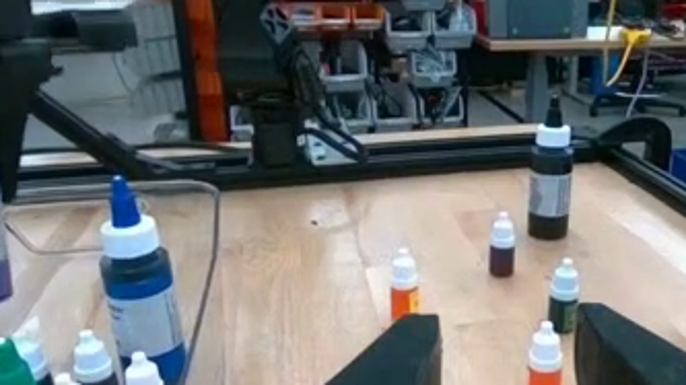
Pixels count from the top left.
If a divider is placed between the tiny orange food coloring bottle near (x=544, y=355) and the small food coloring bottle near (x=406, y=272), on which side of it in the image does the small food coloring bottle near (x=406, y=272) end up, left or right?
left

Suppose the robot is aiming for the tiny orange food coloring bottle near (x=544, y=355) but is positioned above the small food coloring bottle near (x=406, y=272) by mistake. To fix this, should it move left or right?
right

